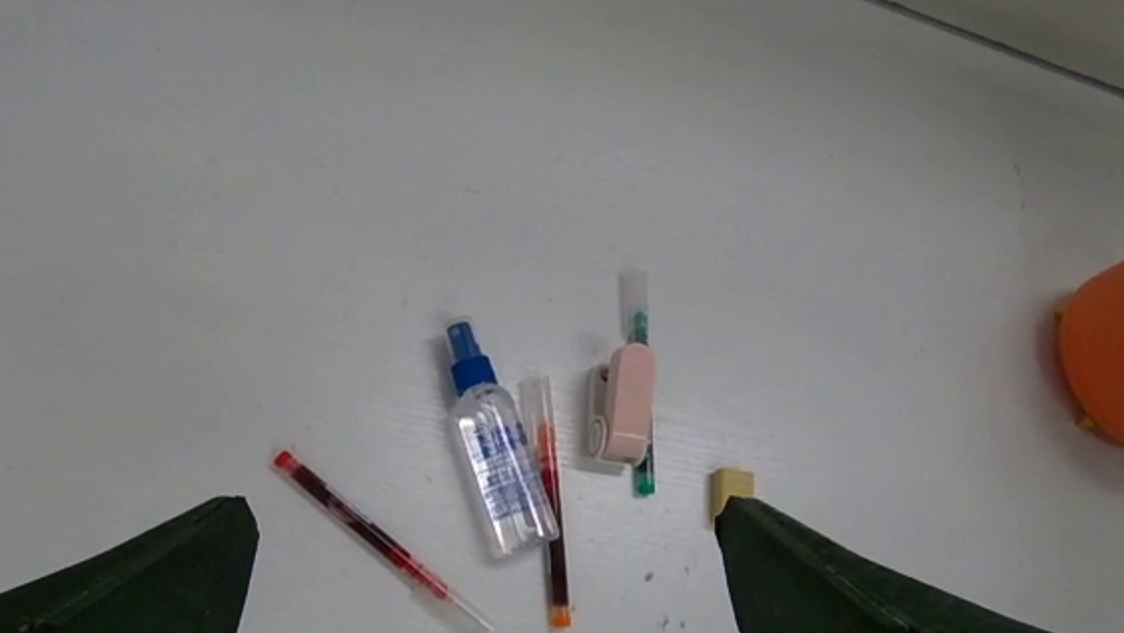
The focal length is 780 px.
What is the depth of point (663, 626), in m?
0.44
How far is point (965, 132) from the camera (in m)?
0.62
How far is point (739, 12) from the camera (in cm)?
58.3
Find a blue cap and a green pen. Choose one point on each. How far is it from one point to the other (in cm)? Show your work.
Blue cap: at (474, 368), depth ~ 42.1 cm
Green pen: at (633, 286), depth ~ 49.1 cm
Difference across the image ~ 11.2 cm
Depth difference = 49.1 - 42.1 = 7.0 cm
Straight-line distance = sqrt(difference across the image**2 + depth difference**2) = sqrt(11.2**2 + 7.0**2) = 13.2 cm
